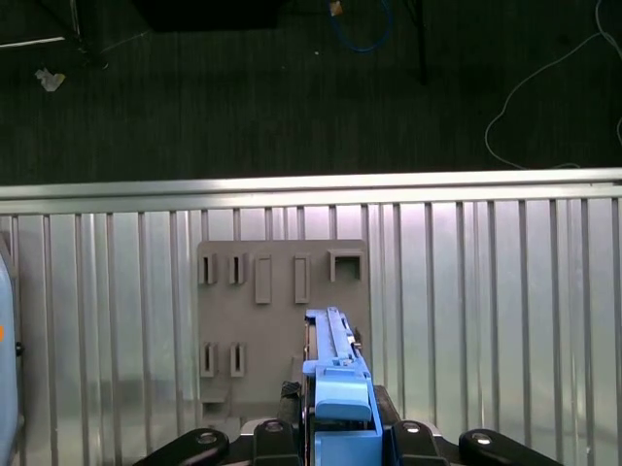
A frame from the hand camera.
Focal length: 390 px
**Question:** How far is the surface at x=49, y=380 from me, looking through this camera?
**Answer:** 47.7 cm

**Question:** How far is the surface at x=461, y=325 from me, looking through this camera?
**Answer:** 48.2 cm

**Question:** How far is the surface at x=344, y=182 from me, looking through this camera?
**Answer:** 47.6 cm

**Question:** How far is the surface at x=193, y=112 from me, looking through this camera?
**Answer:** 128.7 cm

